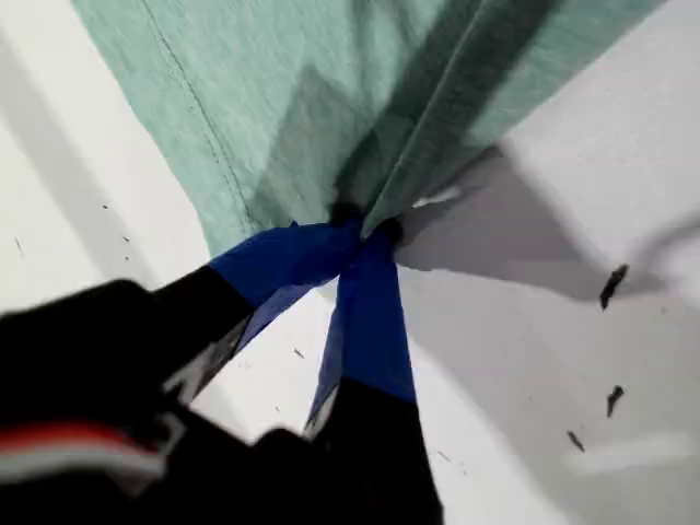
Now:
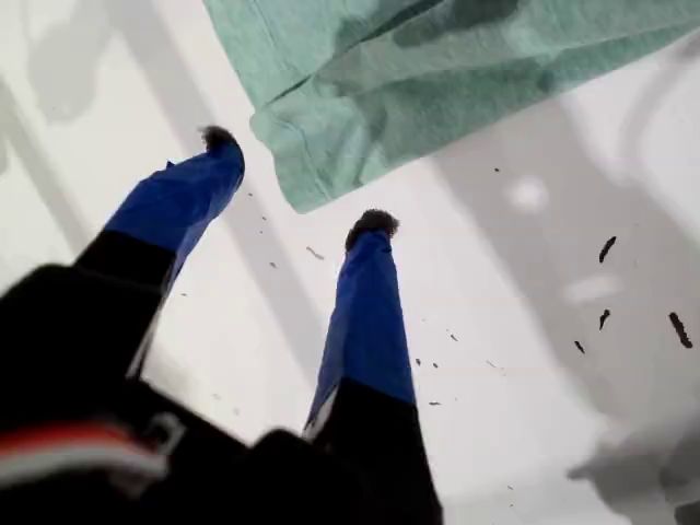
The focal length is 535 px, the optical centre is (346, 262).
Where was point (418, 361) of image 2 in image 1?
hidden
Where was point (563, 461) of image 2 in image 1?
out of view
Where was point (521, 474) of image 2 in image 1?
out of view
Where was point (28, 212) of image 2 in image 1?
out of view
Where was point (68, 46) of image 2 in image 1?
out of view
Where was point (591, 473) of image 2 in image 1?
out of view
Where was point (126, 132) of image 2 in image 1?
out of view
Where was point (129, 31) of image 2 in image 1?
out of view
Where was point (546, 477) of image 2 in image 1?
out of view
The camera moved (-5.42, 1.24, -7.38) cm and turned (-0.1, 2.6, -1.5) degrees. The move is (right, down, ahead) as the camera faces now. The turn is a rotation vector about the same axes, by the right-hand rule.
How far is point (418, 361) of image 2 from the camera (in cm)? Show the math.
In image 1: hidden, so can't triangulate
Depth by eye: about 27.3 cm
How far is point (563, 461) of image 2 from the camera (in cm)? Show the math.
In image 1: out of view, so can't triangulate
Depth by eye: about 26.0 cm
